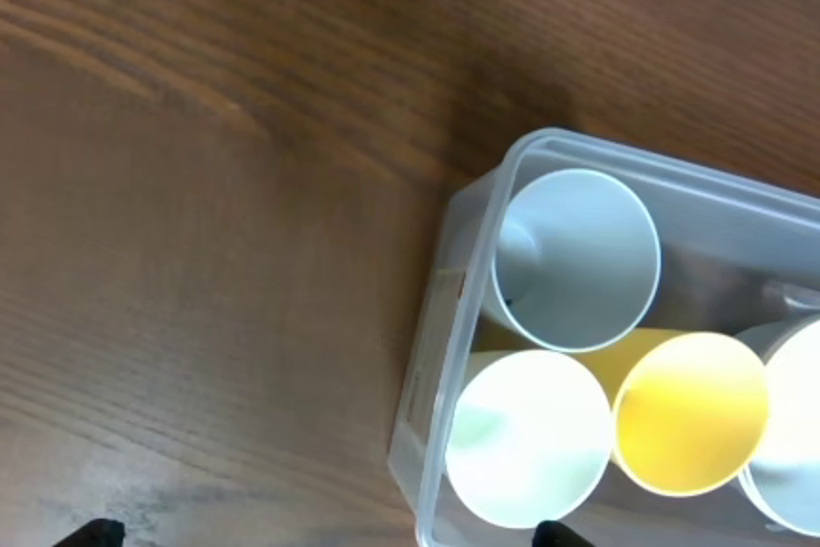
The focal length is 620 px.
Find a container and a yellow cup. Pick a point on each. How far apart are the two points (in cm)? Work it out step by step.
Container: pixel (777, 256), depth ≈ 33.1 cm
Yellow cup: pixel (680, 379), depth ≈ 28.3 cm
Gap across the image ≈ 10.3 cm
Depth gap = 33.1 - 28.3 = 4.8 cm
Distance = √(gap across the image² + depth gap²) = √(10.3² + 4.8²) = 11.4 cm
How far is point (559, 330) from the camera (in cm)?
29.6
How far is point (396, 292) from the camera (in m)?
0.340
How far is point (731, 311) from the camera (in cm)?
36.7
